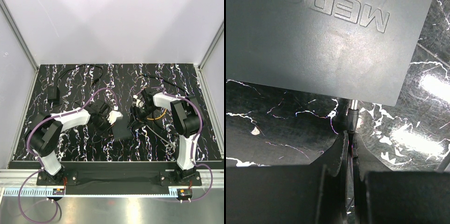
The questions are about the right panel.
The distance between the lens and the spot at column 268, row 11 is 9.0 cm.
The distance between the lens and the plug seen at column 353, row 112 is 13.5 cm.
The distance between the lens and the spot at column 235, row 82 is 12.2 cm.
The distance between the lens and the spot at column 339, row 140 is 12.2 cm.
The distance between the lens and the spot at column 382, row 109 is 15.5 cm.
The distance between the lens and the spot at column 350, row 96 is 11.6 cm.
